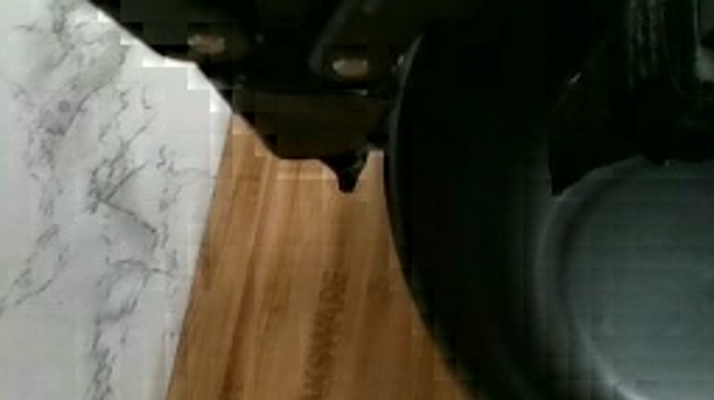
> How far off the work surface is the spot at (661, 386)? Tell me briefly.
Its height is 0.7 in.
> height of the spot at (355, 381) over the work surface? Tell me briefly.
It's 0.7 in up.
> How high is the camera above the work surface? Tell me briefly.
The camera is at 9.4 in.
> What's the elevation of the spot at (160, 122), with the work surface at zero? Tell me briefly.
Its height is 0.0 in.
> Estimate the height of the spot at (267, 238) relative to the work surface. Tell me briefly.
It's 0.7 in up.
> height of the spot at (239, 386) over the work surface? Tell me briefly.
Its height is 0.8 in.
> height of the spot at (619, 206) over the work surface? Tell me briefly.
It's 0.7 in up.
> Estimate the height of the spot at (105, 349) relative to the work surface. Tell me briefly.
Its height is 0.0 in.
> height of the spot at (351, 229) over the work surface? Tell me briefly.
It's 0.7 in up.
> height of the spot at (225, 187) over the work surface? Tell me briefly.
Its height is 0.7 in.
